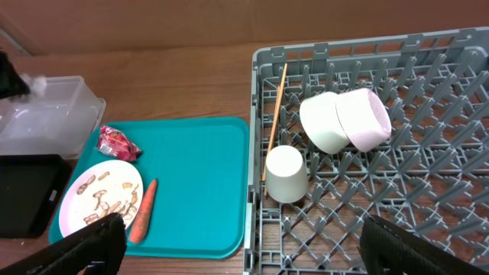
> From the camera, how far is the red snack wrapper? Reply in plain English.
Somewhere near 59 centimetres.
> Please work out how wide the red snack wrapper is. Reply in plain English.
My estimate is 6 centimetres.
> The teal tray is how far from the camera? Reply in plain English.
About 56 centimetres.
